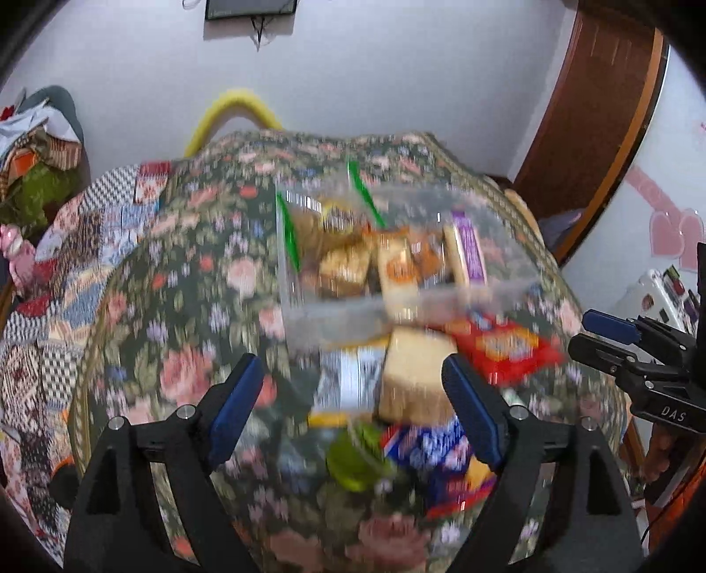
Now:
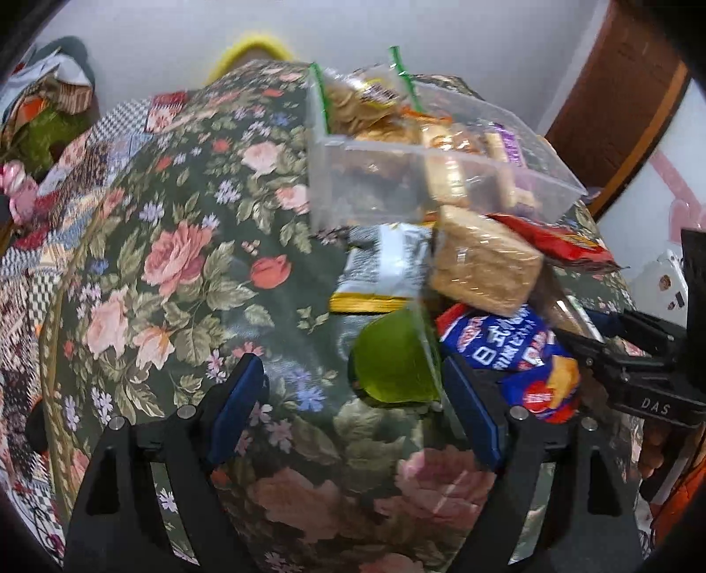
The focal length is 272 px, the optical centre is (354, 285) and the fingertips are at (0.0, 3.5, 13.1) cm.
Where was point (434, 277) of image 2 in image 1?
[379, 407]
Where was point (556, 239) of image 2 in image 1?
[492, 353]
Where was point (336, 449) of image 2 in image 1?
[319, 516]
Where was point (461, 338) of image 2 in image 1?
[402, 445]
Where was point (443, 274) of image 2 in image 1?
[384, 406]
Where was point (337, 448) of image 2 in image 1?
[319, 515]
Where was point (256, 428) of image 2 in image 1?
[263, 505]
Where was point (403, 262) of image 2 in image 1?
[359, 389]
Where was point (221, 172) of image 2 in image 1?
[211, 295]
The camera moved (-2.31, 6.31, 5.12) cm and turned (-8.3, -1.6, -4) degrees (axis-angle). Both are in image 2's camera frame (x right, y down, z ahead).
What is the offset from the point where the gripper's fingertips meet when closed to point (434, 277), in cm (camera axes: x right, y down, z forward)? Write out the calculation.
Match in image 1: (379, 407)
Lens distortion: too large to triangulate
Depth ≈ 13.5 cm
Right of the camera = (x − centre x) × depth ÷ focal length = (434 − 354) × 13.5 ÷ 272 = 4.0 cm
Down from the camera = (y − centre y) × depth ÷ focal length = (277 − 285) × 13.5 ÷ 272 = -0.4 cm
From the fingertips = (right, down, depth) − fingertips = (4.0, -0.4, 13.5) − (0.0, 3.5, 13.1) = (4.0, -3.9, 0.4) cm
Would the fingertips close on that exact spot? no
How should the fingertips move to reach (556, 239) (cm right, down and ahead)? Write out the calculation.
Match in image 1: (492, 353)
Lens distortion: too large to triangulate
Depth ≈ 13.5 cm
Right of the camera ≈ 12.8 cm
Down from the camera ≈ -2.9 cm
From the fingertips = (right, down, depth) − fingertips = (12.8, -2.9, 13.5) − (0.0, 3.5, 13.1) = (12.8, -6.4, 0.4) cm
Would the fingertips close on that exact spot? no
